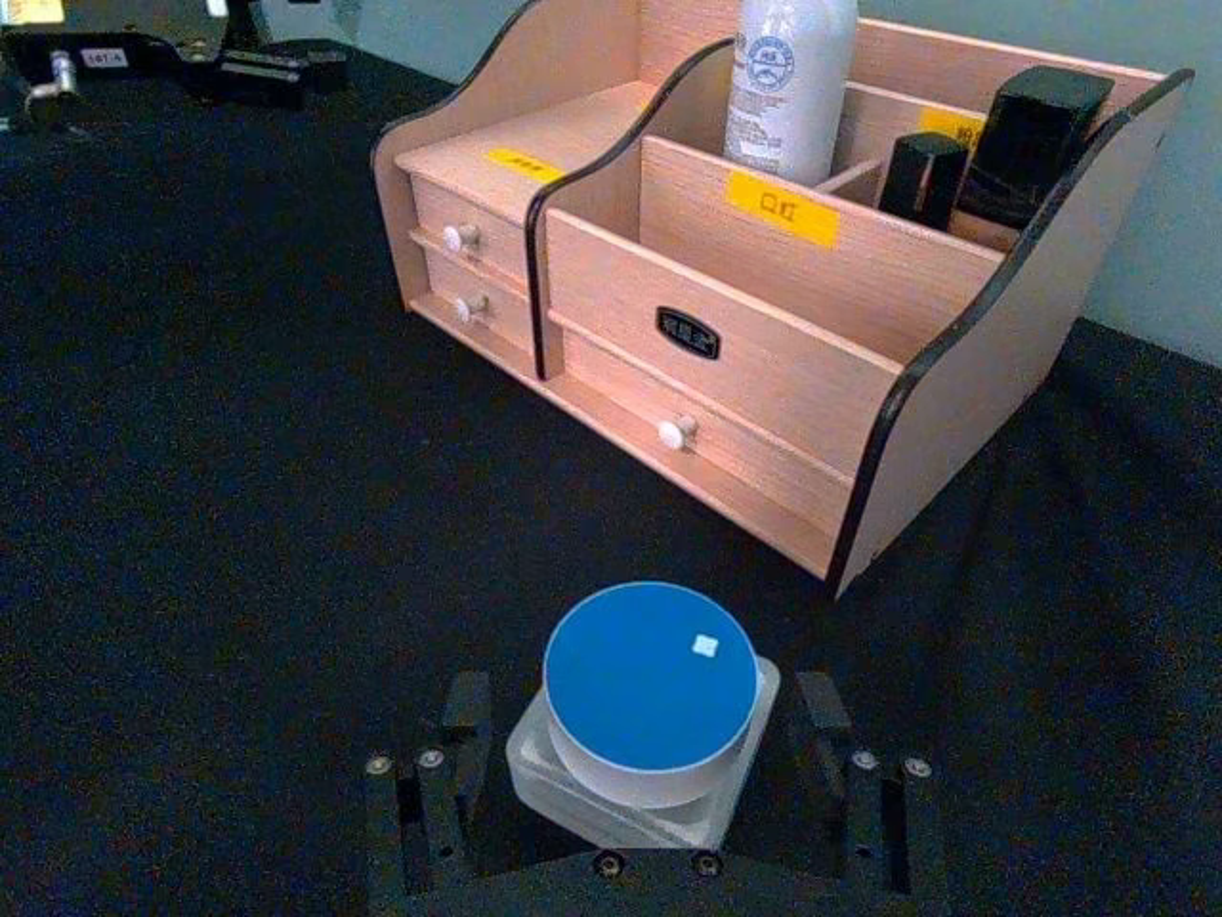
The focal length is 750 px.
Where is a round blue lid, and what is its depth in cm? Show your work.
Pixel: (652, 686)
Edge pixels: (545, 677), (757, 677)
Span in pixels = 757 - 545 = 212 px
Real span: about 5.2 cm
Distance = focal length * real span / span in pixels = 750 * 5.2 / 212 = 18.4 cm
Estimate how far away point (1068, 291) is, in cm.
29.8
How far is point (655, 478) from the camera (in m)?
0.315
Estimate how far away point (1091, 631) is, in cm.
25.5
